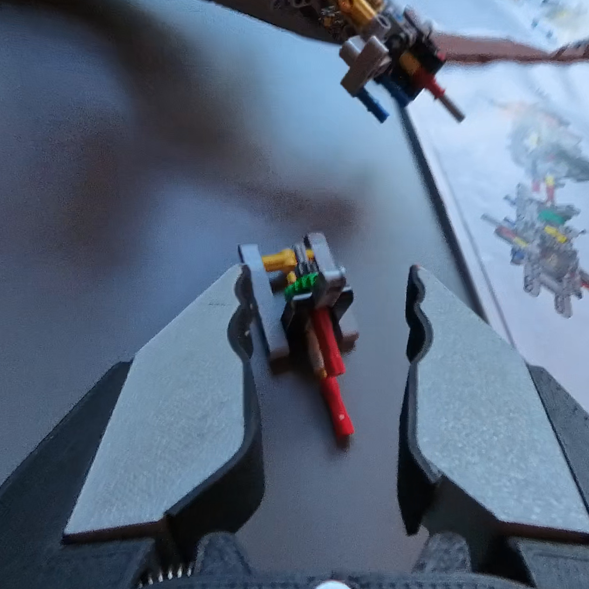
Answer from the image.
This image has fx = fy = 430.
**Question:** Looking at this photo, is pixel 327,61 farther from the camera than pixel 51,279? Yes or no?
**Answer:** Yes.

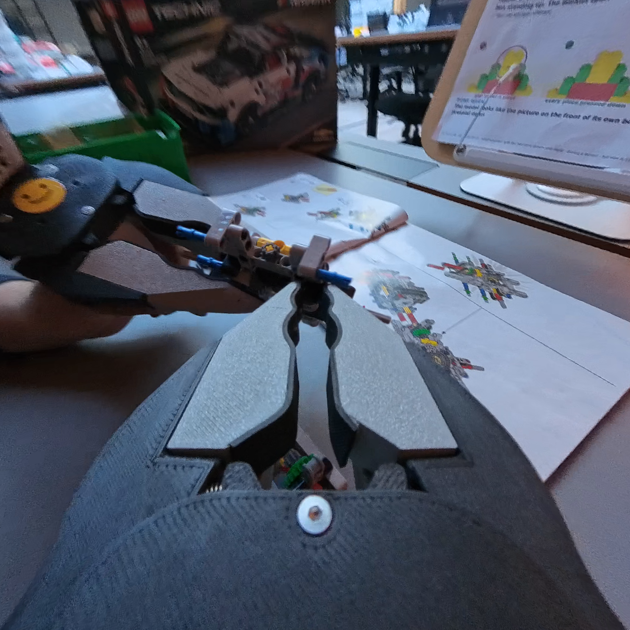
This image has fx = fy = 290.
**Question:** Looking at this photo, is pixel 605,414 farther from the camera than pixel 590,69? Yes or no?
**Answer:** No.

